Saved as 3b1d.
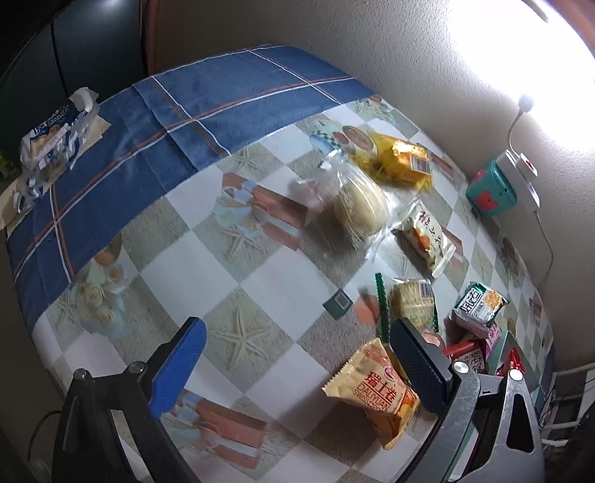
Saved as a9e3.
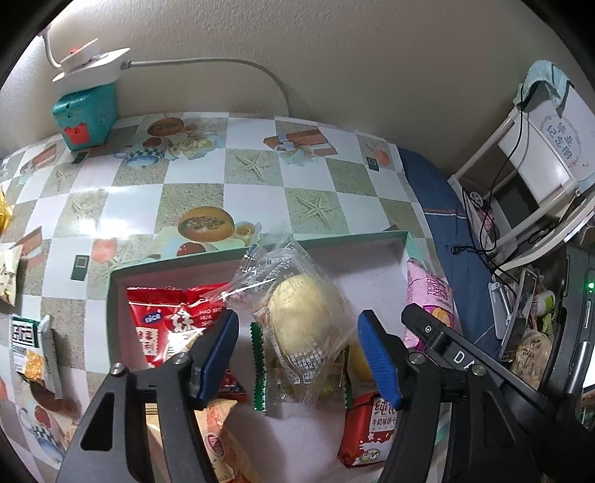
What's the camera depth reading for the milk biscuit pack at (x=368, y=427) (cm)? 13.3
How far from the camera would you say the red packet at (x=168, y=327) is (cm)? 11.6
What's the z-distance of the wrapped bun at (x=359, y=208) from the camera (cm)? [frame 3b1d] 19.0
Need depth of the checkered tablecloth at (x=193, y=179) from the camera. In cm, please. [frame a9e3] 21.6
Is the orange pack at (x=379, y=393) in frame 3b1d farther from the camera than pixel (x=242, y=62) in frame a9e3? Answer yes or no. No
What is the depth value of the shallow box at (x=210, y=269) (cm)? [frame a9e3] 16.7
